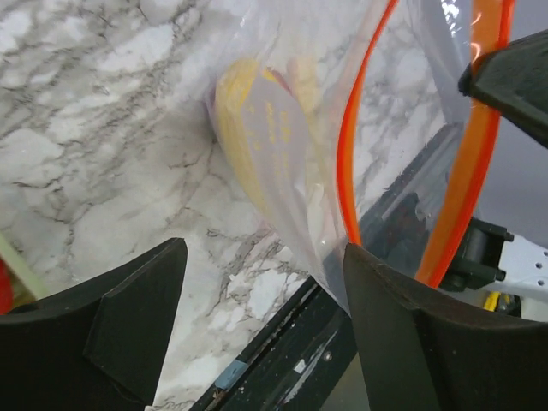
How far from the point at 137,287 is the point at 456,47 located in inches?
24.58

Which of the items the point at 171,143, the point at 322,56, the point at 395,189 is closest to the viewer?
the point at 171,143

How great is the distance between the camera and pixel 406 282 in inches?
3.78

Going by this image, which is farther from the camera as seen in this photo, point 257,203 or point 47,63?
point 257,203

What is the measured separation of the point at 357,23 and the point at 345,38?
36mm

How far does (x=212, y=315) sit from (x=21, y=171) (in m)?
0.20

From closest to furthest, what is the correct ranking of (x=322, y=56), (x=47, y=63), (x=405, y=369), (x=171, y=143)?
1. (x=405, y=369)
2. (x=47, y=63)
3. (x=171, y=143)
4. (x=322, y=56)

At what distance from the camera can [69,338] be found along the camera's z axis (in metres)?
0.07

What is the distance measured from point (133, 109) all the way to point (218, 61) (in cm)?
9.8

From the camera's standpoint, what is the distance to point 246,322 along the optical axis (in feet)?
1.16

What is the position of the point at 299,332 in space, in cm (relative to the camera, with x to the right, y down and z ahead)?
(2.7, 14.7, 40.1)

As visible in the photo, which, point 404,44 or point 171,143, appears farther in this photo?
point 404,44

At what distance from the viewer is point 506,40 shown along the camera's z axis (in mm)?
108

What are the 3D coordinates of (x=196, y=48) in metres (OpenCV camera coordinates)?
(-0.074, -0.149, 0.307)

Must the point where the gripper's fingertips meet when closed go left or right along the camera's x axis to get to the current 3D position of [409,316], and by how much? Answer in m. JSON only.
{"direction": "right", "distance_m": 0.036}

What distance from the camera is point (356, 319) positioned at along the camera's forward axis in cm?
12.5

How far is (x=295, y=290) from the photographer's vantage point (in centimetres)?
39.4

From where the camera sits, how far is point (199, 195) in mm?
315

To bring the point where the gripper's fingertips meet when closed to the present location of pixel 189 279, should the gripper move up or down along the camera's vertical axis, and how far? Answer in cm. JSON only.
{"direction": "down", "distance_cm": 4.6}

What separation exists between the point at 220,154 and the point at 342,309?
0.26 metres

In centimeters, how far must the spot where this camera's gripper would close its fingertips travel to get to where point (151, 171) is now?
17.8

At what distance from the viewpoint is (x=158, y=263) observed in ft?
0.38

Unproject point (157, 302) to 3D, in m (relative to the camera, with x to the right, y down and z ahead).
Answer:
(-0.041, 0.032, 0.115)

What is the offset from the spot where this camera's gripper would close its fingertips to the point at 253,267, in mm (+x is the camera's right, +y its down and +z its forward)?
(-17, 43, 207)

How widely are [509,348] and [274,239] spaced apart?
330mm

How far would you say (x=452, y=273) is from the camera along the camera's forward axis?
0.38 meters
